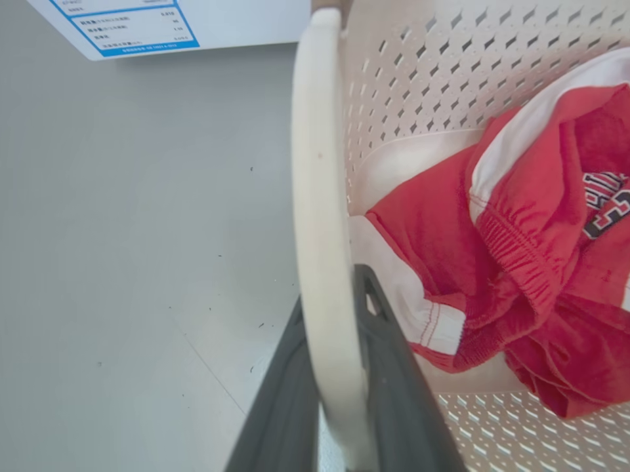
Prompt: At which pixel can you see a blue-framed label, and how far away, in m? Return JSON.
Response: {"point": [126, 25], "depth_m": 0.222}

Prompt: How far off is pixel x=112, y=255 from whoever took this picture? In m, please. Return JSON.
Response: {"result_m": 0.258}

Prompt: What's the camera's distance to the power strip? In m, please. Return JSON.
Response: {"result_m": null}

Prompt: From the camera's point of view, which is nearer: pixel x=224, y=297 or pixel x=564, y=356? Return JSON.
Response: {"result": "pixel x=564, y=356"}

